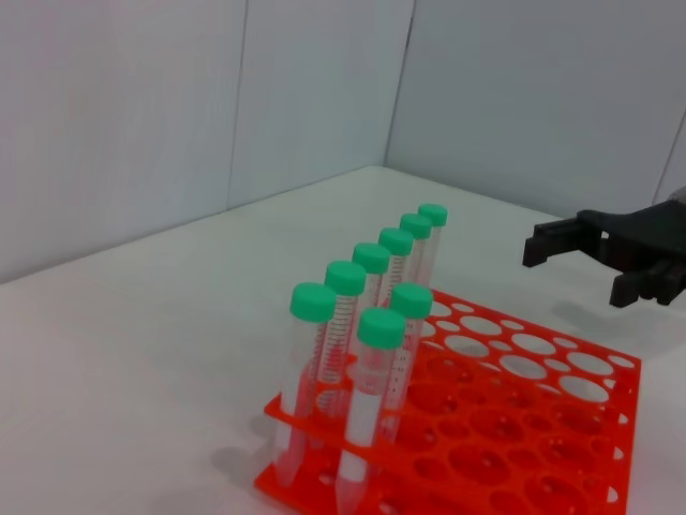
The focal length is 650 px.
Operator: So how far is pixel (117, 25) from the rack at (627, 417)?
Robot: I get 45.2 centimetres.
Operator: Of pixel (263, 451) and pixel (92, 351), which sits deeper in the scene?
Robot: Pixel (92, 351) is further.
Operator: Which is closest to the camera between pixel (599, 32) and pixel (468, 356)?
Robot: Pixel (468, 356) is nearer the lens.
Operator: Measure the straight-line distance from pixel (599, 32) to pixel (263, 451).
Robot: They're about 72.1 centimetres apart.
